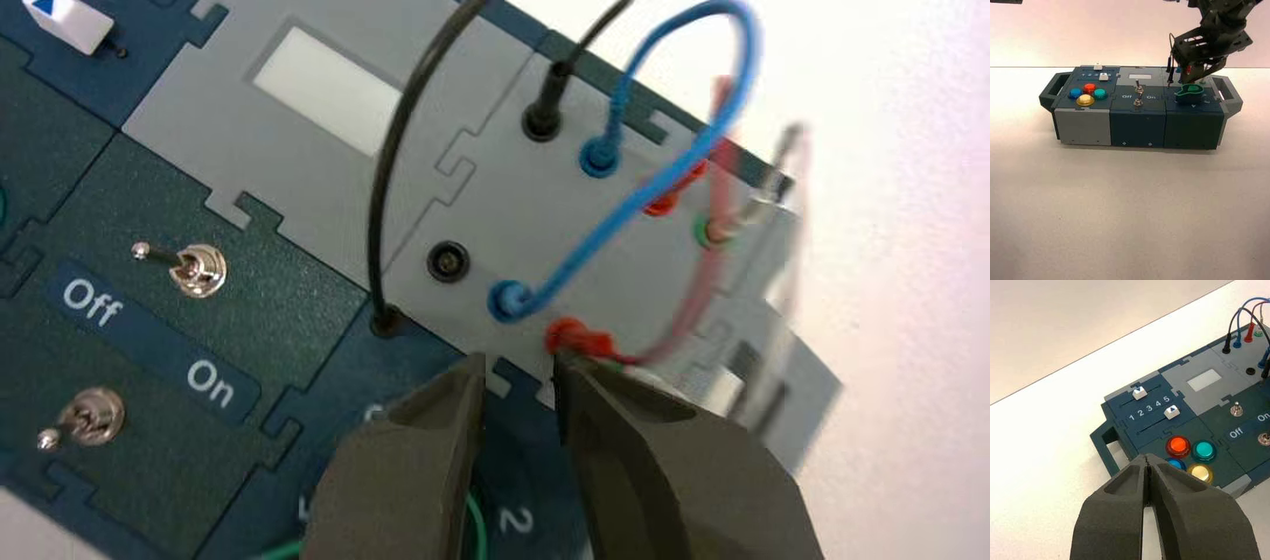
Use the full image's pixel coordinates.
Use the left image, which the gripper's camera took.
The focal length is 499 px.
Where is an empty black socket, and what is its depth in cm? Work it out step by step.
Location: (446, 259)
Opposite edges: (434, 277), (464, 247)
Apparent size = √((464 − 434)² + (277 − 247)²) = 42 px
True size ≈ 1.3 cm
Depth = focal length × true size ÷ apparent size = 499 × 1.3 ÷ 42 = 15.4 cm
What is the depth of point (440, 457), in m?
0.077
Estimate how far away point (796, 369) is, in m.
0.161
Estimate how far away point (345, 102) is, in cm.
16.5
